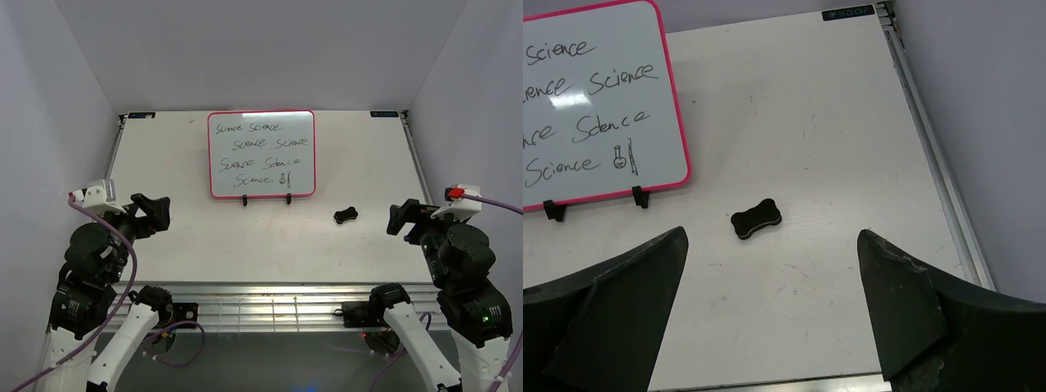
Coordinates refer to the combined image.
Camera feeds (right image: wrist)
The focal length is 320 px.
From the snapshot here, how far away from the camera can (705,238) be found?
19.13 inches

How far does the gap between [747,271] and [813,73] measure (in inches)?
15.43

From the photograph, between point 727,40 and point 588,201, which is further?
point 727,40

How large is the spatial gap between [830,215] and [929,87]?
0.297m

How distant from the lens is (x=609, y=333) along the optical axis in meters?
0.086

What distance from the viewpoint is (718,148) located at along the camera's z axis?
1.825 feet

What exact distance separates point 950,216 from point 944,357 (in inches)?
17.39

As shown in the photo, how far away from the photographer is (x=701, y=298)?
448 mm

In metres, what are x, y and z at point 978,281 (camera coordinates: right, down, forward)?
(0.258, 0.108, 0.422)

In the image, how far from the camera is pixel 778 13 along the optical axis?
27.36 inches

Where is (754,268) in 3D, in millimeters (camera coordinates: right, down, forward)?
(-43, 96, 459)

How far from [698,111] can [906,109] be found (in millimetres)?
375

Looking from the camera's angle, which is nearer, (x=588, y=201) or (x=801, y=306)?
(x=801, y=306)

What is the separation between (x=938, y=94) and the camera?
53.0cm

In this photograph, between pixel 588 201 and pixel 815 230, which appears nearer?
pixel 815 230

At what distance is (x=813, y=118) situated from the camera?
0.563 meters

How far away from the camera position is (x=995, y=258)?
426 mm
